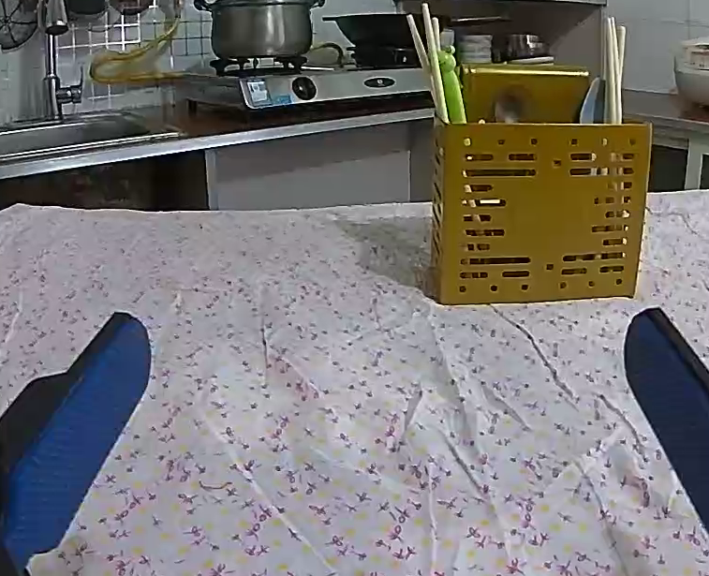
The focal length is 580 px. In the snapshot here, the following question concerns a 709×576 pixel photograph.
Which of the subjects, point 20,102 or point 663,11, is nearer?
point 20,102

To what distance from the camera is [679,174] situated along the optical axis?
3.918 feet

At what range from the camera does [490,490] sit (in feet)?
0.791

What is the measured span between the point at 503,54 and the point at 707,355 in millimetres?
1889

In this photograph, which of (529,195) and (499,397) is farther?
(529,195)

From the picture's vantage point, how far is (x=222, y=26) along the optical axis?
1199 mm

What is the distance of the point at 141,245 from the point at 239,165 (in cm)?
64.7

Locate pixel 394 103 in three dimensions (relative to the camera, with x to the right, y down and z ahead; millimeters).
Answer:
(94, -429, 1301)

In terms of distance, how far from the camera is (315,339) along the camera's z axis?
1.185ft

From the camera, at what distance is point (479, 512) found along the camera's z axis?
0.754 feet

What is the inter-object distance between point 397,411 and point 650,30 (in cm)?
185.7

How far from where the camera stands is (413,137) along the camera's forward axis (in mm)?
1389

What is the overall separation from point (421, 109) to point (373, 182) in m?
0.209

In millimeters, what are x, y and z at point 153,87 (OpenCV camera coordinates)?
(-558, -523, 1443)

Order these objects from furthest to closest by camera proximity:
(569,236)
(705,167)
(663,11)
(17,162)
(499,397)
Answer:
1. (663,11)
2. (705,167)
3. (17,162)
4. (569,236)
5. (499,397)

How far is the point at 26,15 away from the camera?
1.151 meters

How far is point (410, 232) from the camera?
0.532 meters

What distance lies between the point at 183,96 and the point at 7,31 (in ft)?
1.696

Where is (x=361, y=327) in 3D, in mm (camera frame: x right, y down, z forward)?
(5, 26, 376)

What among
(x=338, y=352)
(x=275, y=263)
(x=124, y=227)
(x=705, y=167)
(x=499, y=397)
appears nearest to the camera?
(x=499, y=397)

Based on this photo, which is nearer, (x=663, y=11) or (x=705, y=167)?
(x=705, y=167)

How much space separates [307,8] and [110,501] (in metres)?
1.256

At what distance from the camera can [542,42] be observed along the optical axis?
6.367 ft
